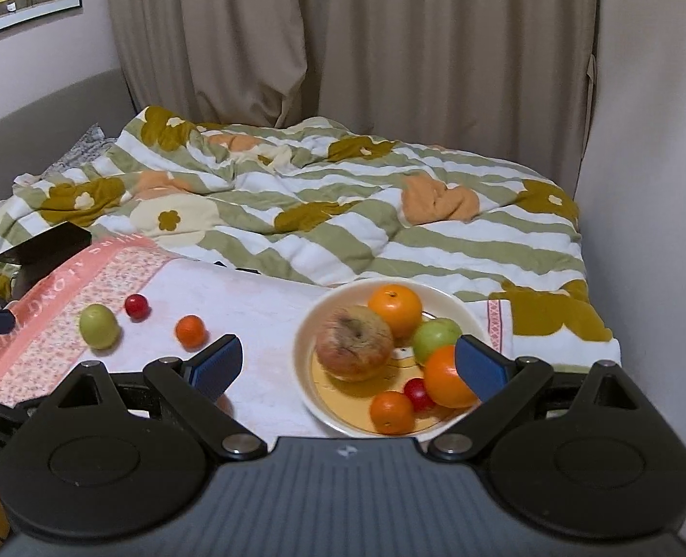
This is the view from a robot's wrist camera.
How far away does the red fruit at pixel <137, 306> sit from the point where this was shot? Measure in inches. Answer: around 15.9 inches
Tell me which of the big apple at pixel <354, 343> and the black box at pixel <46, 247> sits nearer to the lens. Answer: the big apple
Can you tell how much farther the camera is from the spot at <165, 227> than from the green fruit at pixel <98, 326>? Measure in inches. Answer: around 20.6 inches
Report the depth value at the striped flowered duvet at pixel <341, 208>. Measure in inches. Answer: around 35.6 inches
